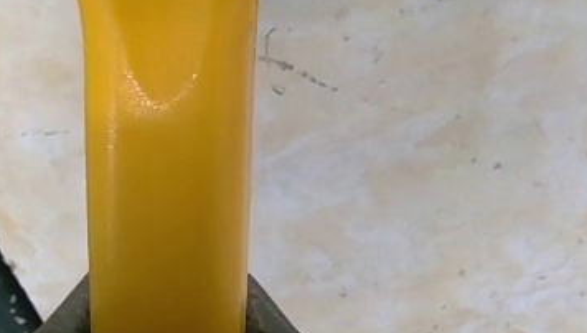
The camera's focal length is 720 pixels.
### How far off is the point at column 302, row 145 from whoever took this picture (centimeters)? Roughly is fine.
Roughly 21 centimeters from the viewpoint.

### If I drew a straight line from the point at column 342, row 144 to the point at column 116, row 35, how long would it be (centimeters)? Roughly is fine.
Just about 13 centimeters.

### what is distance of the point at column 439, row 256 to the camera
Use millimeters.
Estimated at 256 millimeters.

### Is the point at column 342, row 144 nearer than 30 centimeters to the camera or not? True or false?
True.

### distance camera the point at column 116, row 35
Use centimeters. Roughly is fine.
It's 9 centimeters away.

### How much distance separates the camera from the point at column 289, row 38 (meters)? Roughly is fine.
0.18 meters from the camera.

